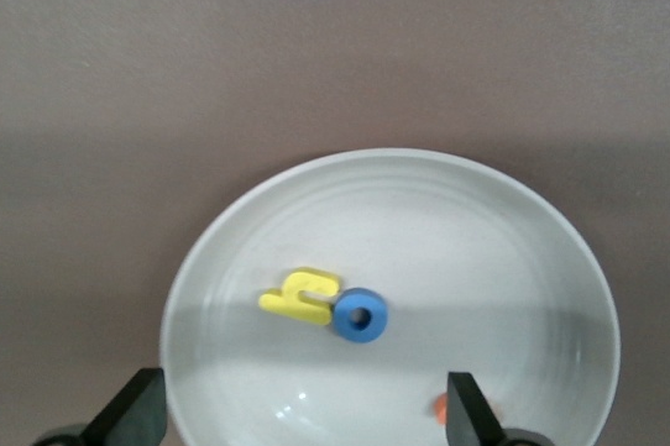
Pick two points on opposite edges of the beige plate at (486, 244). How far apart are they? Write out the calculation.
Physical span ~ 19.4 cm
Opposite edges: (162, 325), (618, 325)
Span in pixels = 618 - 162 = 456 px
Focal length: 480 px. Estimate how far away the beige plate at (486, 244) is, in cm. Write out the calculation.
Distance from the camera = focal length * physical span / span in pixels = 480 * 19.4 / 456 = 20.4 cm
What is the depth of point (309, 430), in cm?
24.1
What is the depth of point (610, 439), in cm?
24.2
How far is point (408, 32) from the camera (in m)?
0.20
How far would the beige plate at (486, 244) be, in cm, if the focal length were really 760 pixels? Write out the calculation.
Distance from the camera = focal length * physical span / span in pixels = 760 * 19.4 / 456 = 32.3 cm
